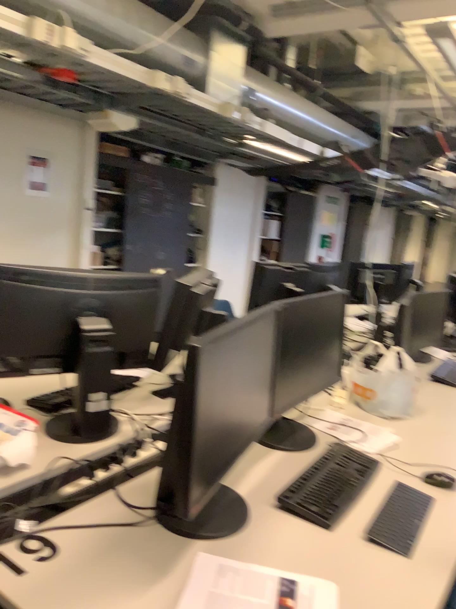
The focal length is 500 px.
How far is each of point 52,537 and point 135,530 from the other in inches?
7.2

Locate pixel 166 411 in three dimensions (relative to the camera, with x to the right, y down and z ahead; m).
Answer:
(-0.23, 0.40, 1.85)

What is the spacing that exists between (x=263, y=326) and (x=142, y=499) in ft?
1.82

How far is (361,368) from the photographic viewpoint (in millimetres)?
2143

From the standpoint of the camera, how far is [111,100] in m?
3.30

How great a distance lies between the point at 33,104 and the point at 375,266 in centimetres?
319

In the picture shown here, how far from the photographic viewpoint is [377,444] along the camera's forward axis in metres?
1.82

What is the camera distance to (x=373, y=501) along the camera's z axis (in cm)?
141

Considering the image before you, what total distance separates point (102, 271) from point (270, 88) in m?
2.91

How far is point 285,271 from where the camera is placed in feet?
9.86

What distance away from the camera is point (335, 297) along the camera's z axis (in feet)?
6.14

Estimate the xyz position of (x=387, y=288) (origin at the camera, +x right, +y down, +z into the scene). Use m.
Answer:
(1.34, -0.13, 4.28)

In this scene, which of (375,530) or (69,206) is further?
(69,206)

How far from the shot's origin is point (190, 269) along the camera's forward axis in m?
2.10

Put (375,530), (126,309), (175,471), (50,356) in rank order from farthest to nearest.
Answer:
(126,309) > (50,356) > (375,530) > (175,471)

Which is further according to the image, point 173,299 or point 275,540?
point 173,299

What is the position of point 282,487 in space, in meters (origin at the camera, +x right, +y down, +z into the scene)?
(0.15, 0.53, 1.44)

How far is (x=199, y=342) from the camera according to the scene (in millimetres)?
1009

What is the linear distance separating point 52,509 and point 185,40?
114 inches

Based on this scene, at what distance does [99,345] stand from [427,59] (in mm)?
3467

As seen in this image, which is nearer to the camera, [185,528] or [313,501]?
[185,528]

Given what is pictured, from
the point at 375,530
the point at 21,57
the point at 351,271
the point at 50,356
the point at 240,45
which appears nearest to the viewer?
the point at 375,530

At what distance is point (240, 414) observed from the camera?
129cm
